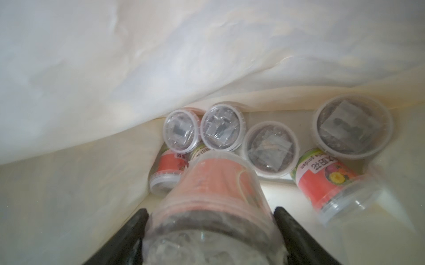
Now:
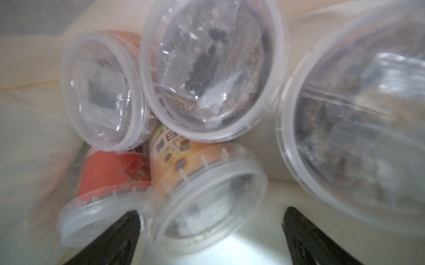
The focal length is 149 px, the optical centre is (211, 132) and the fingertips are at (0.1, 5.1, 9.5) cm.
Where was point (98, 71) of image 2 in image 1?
[179, 121]
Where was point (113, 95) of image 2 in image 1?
[184, 131]
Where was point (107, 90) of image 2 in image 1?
[182, 129]
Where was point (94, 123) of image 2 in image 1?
[172, 140]
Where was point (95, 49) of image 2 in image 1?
[181, 114]
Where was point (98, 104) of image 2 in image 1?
[176, 133]
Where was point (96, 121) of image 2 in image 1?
[174, 139]
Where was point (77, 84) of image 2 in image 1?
[169, 125]
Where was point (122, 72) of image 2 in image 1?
[191, 124]
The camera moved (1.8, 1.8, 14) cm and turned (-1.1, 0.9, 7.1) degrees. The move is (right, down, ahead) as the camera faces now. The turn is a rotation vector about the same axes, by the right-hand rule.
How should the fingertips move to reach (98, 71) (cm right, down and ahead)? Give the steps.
Same point in image 1: (179, 121)
Lens distortion: small
Corrected for the turn = (179, 121) rotated by (1.1, -0.9, -7.1) degrees = (175, 122)
Parallax in x = 175 - 98 = 77 px
Pixels from centre = 175 - 211 = -36 px
Depth = (focal length · move right - pixels from centre · move ahead) / parallax = (149 · 1.8 - (-36) · 14) / 77 = (268.2 - (-504)) / 77 = 772.2 / 77 = 10.0 cm
Right of the camera ≈ -7.6 cm
Down from the camera ≈ -3.8 cm
Offset = (right, down, depth) - fingertips = (-7.6, -3.8, 10.0) - (0.1, 5.1, 9.5) = (-7.7, -8.9, 0.5) cm
Between the fingers? no
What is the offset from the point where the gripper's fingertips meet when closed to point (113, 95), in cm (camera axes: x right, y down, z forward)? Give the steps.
Same point in image 1: (184, 131)
Lens distortion: small
Corrected for the turn = (184, 131) rotated by (1.1, -0.9, -7.1) degrees = (181, 132)
Parallax in x = 181 - 113 = 68 px
Pixels from centre = 181 - 211 = -30 px
Depth = (focal length · move right - pixels from centre · move ahead) / parallax = (149 · 1.8 - (-30) · 14) / 68 = (268.2 - (-420)) / 68 = 688.2 / 68 = 10.1 cm
Right of the camera ≈ -6.7 cm
Down from the camera ≈ -2.3 cm
Offset = (right, down, depth) - fingertips = (-6.7, -2.3, 10.1) - (0.1, 5.1, 9.5) = (-6.8, -7.4, 0.6) cm
Between the fingers? no
